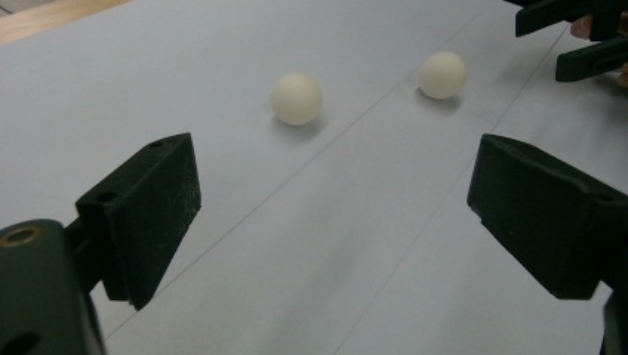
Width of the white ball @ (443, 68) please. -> 0.038 metres
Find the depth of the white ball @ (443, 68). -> 0.266 metres
